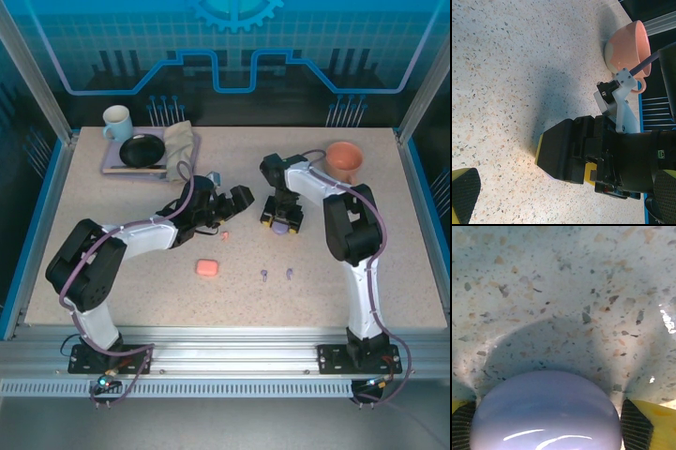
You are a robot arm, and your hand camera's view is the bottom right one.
**Question:** Please report the distance between the fingertips and the lilac charging case seen at <546, 419>. Measure in meters.
**Answer:** 0.021

